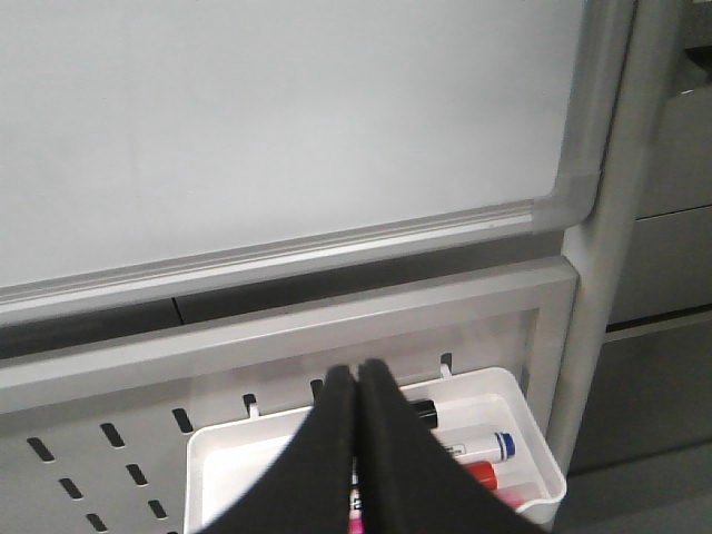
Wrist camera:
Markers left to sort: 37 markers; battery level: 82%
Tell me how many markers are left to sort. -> 37 markers
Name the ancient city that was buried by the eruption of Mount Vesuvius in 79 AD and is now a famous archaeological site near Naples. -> The city was Pompeii.
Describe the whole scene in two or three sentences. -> A large whiteboard-like panel with a gray frame stands above a gray support with slotted holes. A white tray hangs from the slotted panel and holds several markers or pen-like items. A dark gripper reaches in from the bottom of the view, partly blocking the tray.
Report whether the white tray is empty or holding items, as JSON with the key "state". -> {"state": "holding items"}
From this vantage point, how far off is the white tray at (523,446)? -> 31.5 centimetres
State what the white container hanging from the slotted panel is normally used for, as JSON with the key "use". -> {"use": "holding small items such as markers"}
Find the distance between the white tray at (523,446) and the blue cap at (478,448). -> 2.5 centimetres
